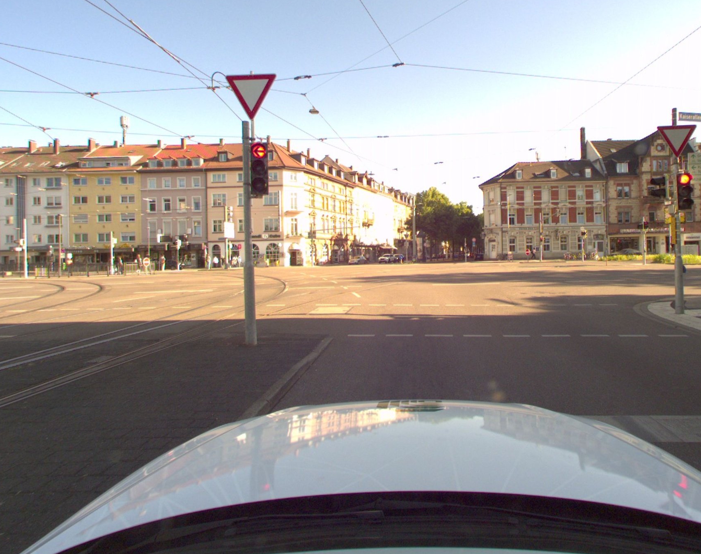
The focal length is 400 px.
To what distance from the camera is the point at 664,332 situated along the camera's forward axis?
654 cm

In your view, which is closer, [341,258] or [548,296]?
[548,296]

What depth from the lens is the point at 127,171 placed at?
202ft

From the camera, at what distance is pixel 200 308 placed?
11342 mm

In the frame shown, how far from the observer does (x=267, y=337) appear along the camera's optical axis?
716 cm

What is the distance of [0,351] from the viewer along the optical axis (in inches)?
273

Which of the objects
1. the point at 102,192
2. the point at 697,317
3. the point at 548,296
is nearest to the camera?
the point at 697,317

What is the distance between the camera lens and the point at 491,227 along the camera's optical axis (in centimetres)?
5566

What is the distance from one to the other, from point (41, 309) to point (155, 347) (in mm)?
8443

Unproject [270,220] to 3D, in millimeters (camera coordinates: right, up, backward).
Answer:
(-11737, 8752, -62944)

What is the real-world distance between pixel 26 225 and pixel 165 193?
21.1 metres

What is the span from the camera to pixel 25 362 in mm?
6256

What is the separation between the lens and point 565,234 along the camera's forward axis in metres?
53.4

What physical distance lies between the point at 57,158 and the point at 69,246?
14565mm

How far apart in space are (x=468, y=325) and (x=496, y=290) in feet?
21.9

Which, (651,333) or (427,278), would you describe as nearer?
(651,333)

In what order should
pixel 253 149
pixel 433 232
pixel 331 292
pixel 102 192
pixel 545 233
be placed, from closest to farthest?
pixel 253 149 → pixel 331 292 → pixel 545 233 → pixel 102 192 → pixel 433 232

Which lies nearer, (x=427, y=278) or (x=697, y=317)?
(x=697, y=317)

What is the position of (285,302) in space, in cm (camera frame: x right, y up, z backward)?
(-175, -68, -1176)

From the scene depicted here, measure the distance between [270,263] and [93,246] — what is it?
26.2 meters

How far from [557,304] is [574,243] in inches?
2005

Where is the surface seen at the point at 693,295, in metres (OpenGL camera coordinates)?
(10.34, -0.56, -10.73)

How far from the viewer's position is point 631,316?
26.5 feet
